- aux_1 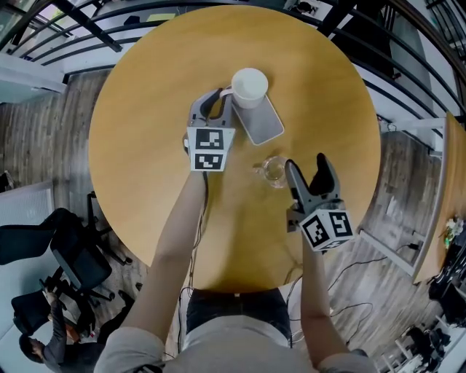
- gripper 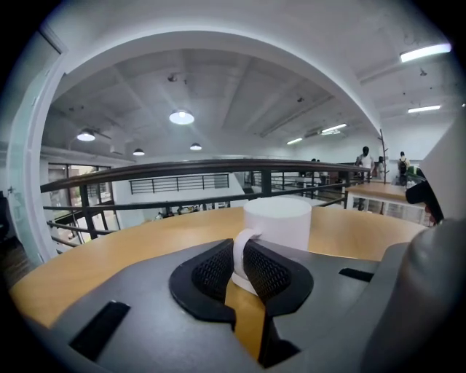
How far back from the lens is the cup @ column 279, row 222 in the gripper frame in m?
0.09
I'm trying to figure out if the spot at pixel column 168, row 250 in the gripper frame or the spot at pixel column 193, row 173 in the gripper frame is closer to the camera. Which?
spot at pixel column 168, row 250 in the gripper frame
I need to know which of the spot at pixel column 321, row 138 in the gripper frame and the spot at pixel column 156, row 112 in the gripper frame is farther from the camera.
spot at pixel column 321, row 138 in the gripper frame
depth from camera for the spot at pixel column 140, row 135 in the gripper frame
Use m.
3.81
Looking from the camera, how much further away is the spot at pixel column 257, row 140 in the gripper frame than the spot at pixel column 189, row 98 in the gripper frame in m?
3.37
